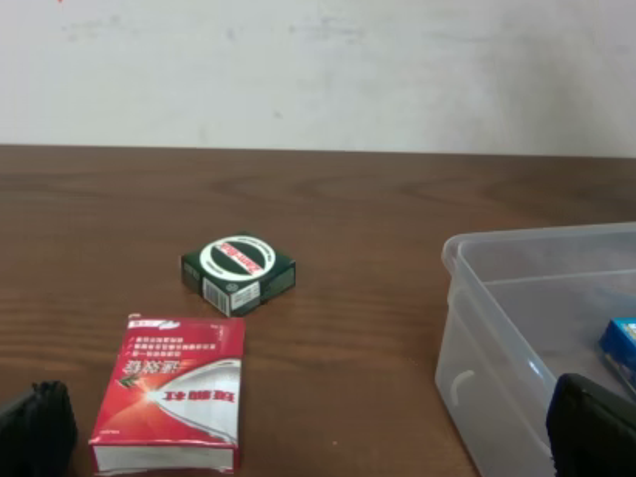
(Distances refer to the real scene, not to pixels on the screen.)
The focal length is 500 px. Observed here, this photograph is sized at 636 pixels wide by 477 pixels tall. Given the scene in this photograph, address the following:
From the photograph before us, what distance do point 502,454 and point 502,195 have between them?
353 millimetres

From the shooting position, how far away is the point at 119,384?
0.869 feet

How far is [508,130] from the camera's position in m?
0.629

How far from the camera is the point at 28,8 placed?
51.1cm

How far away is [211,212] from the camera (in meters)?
0.480

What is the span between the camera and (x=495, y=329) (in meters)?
0.233

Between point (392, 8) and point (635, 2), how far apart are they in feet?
0.896

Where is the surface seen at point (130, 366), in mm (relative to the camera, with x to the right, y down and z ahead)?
(-103, 70, 275)

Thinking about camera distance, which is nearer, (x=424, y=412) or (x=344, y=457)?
(x=344, y=457)

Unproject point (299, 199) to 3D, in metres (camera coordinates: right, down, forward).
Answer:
(-0.020, -0.041, 0.515)

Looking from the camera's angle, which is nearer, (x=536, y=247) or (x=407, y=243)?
(x=536, y=247)

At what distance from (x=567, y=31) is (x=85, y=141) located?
574 mm

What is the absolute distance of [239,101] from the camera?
580 mm

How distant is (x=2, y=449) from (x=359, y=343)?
0.951 ft

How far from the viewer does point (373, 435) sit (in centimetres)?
28.7

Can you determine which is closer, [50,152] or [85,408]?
[85,408]

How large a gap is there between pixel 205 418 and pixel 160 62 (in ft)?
1.413

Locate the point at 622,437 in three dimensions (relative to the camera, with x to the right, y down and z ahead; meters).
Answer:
(0.047, 0.031, 0.079)

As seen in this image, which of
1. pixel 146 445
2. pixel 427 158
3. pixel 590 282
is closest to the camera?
pixel 146 445

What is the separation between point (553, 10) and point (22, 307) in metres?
0.597

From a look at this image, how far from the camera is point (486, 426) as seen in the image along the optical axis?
0.836ft

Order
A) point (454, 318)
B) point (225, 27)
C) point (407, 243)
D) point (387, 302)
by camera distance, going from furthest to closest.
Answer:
point (225, 27)
point (407, 243)
point (387, 302)
point (454, 318)

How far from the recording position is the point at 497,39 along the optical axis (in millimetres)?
568
